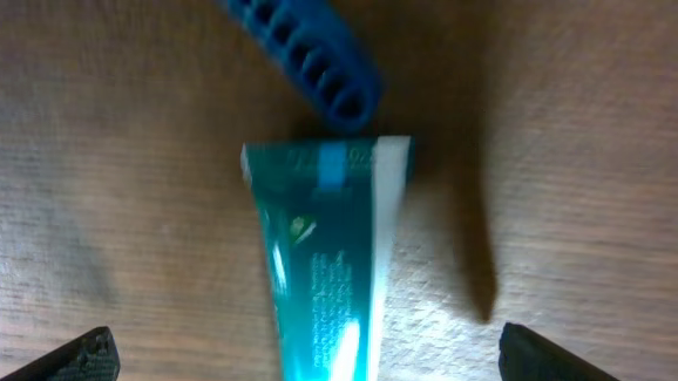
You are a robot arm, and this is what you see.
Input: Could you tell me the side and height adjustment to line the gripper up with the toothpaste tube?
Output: right 0.006 metres and up 0.043 metres
